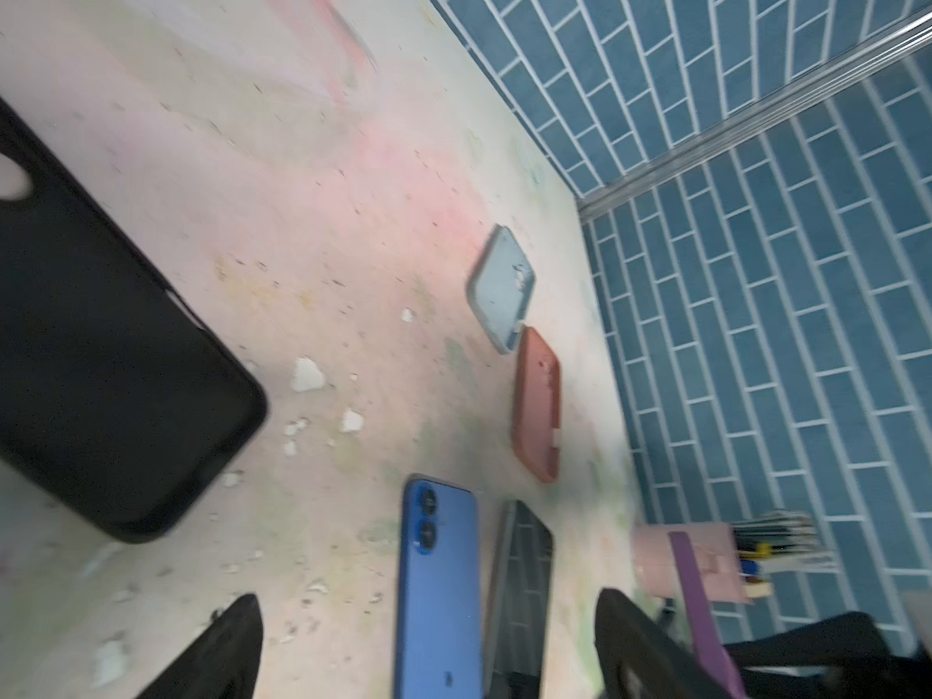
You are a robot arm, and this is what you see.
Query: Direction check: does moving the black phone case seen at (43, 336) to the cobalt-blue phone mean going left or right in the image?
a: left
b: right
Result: b
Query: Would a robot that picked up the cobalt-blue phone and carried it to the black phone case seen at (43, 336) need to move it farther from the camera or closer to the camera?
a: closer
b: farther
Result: a
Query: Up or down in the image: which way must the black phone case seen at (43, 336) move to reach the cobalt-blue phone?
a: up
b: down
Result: b
